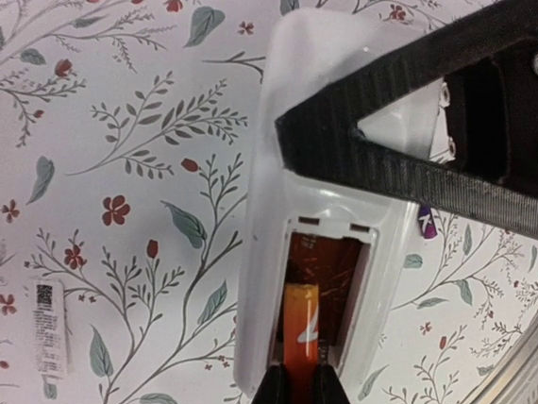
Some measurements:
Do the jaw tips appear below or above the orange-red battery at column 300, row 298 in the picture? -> below
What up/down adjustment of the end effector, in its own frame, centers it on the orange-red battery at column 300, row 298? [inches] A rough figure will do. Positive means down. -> -1
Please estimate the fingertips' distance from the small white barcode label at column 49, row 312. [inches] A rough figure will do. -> 6
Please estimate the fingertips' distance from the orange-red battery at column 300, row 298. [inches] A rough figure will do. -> 1
